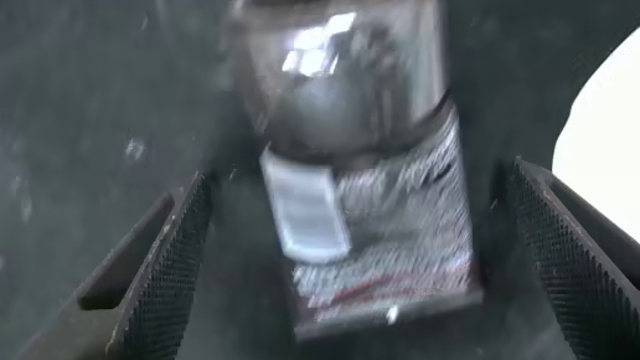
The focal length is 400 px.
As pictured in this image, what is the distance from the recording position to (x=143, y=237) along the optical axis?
0.303ft

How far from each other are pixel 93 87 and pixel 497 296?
156 mm

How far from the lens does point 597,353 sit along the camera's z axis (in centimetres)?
8.0

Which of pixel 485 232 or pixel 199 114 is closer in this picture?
pixel 199 114

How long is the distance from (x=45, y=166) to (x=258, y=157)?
0.208 ft

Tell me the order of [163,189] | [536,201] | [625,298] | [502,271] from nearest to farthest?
1. [625,298]
2. [536,201]
3. [163,189]
4. [502,271]

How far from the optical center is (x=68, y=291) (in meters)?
0.140

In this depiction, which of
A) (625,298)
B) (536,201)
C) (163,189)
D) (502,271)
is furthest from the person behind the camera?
(502,271)

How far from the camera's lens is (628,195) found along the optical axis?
138 millimetres

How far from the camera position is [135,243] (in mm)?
90

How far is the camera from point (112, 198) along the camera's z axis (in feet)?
0.413

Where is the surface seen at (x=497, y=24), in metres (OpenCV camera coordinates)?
(0.051, -0.044, 0.114)

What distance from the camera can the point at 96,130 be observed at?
0.118 meters

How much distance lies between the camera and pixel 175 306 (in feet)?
0.310

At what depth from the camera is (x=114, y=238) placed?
133 mm

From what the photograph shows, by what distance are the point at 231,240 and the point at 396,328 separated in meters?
0.075

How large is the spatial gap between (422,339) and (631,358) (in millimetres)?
99

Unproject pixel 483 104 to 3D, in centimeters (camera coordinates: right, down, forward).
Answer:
(5.0, -2.3, 12.3)

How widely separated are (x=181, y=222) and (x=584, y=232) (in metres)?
0.094

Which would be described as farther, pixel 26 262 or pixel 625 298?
pixel 26 262

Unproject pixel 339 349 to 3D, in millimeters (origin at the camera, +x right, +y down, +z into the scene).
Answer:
(8, 69, 162)

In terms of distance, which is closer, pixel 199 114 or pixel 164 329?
pixel 164 329

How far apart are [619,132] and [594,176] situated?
16mm
